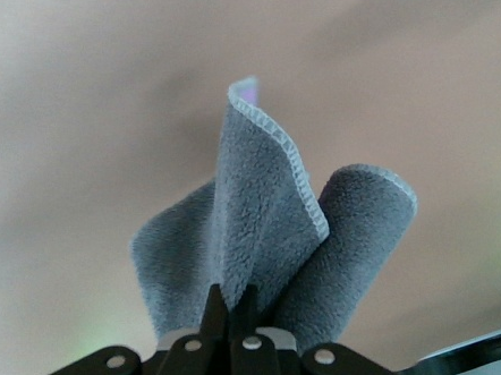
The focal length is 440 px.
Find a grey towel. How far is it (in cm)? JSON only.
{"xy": [254, 226], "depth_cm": 14.9}
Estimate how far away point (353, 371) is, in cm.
10.3
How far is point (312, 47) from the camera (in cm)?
39.8
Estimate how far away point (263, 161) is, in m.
0.151
